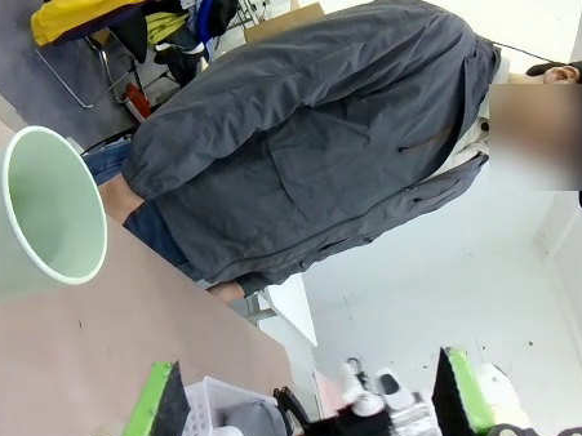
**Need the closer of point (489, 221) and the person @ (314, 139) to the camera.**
The closer one is the person @ (314, 139).

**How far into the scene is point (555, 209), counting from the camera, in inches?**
About 118.5 inches from the camera.

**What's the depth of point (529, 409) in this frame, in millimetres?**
2856 millimetres from the camera.

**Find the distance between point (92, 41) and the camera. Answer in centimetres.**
235.6 centimetres, roughly.

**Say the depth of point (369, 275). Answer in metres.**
Around 3.741 metres.

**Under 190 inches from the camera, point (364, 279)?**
Yes.

